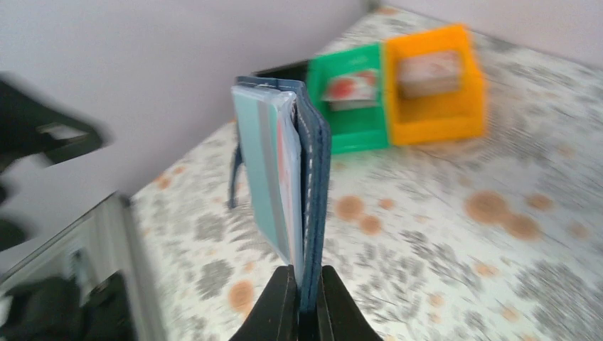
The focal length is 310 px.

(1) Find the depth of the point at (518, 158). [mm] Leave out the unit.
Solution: 390
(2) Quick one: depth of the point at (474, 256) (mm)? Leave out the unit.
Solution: 347
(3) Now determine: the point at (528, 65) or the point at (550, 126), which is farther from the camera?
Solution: point at (528, 65)
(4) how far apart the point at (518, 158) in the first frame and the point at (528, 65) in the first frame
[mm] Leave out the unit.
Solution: 176
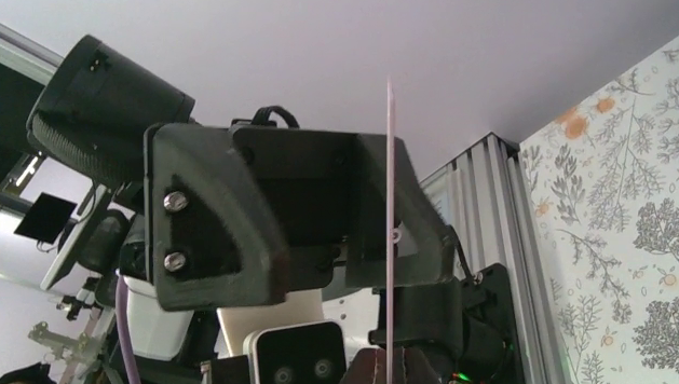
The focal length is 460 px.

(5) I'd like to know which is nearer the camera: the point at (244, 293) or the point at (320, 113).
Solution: point at (244, 293)
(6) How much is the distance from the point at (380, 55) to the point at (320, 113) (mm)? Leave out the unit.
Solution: 125
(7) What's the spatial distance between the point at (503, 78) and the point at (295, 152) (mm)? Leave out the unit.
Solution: 462
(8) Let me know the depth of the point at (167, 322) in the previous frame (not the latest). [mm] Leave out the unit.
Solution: 444
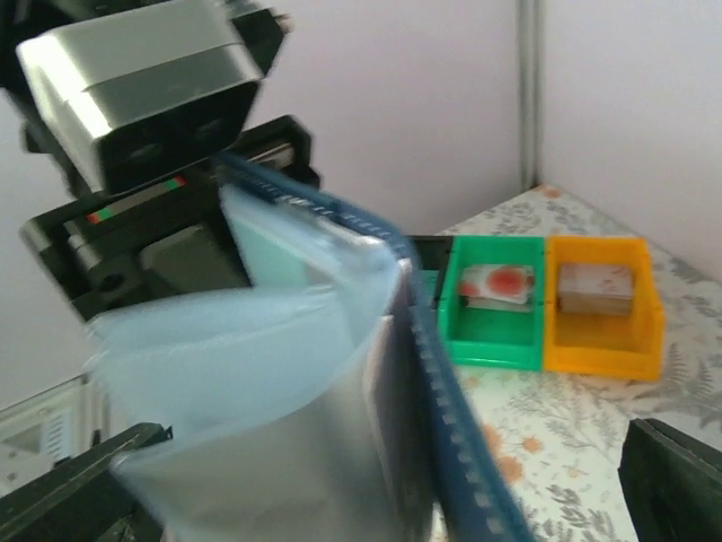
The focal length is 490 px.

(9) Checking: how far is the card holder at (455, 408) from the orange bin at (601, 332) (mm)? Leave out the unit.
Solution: 589
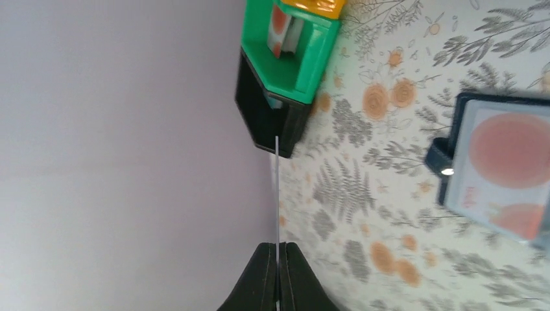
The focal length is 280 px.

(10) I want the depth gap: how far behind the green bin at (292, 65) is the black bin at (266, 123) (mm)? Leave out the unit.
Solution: 74
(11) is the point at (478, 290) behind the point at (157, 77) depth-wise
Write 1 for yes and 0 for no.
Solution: 0
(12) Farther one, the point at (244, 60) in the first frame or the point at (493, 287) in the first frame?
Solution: point at (244, 60) in the first frame
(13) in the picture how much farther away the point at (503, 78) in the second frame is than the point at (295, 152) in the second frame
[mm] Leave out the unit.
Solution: 382
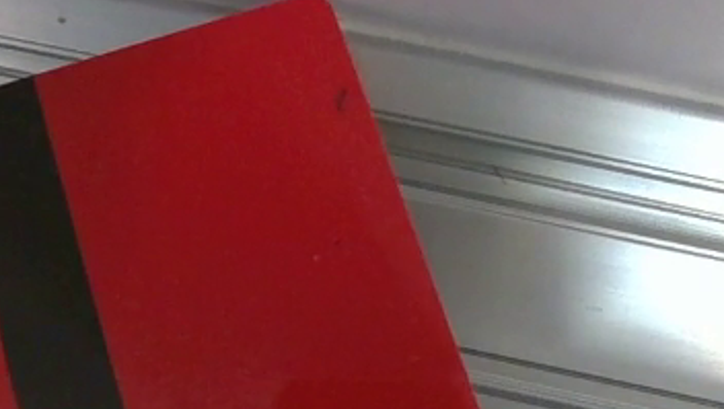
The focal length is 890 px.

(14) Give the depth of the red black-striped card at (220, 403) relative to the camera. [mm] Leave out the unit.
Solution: 93
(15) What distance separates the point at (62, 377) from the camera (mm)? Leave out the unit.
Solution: 93
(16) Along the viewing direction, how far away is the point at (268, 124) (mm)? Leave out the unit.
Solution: 105
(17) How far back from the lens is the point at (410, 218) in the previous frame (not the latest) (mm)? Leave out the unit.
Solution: 301
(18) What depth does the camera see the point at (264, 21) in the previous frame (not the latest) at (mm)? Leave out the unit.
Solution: 465
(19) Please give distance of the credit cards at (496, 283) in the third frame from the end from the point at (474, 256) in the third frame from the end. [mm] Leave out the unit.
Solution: 53
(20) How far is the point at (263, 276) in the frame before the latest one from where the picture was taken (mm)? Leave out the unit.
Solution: 68
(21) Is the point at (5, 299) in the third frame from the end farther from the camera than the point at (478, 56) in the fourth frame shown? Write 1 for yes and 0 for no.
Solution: 1
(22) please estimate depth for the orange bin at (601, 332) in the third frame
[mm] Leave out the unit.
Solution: 583
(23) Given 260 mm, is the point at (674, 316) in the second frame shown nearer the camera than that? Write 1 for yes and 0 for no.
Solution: 0
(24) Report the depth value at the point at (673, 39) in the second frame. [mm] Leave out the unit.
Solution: 456
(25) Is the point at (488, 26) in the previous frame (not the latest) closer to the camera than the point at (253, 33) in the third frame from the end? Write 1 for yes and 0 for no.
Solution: 0
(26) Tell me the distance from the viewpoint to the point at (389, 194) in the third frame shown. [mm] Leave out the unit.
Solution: 781
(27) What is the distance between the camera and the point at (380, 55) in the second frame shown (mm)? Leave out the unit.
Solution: 569
